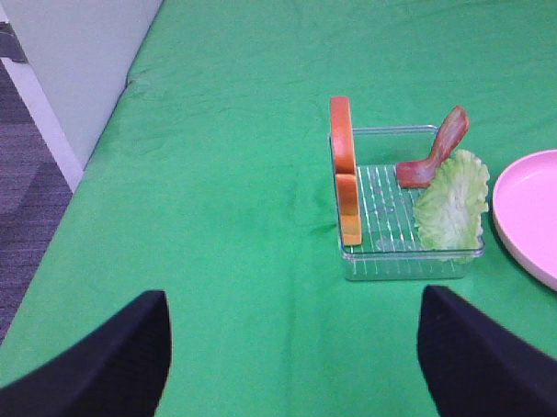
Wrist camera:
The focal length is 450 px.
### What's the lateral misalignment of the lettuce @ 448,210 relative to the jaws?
17.2 centimetres right.

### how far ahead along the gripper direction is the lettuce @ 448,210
About 34.9 centimetres.

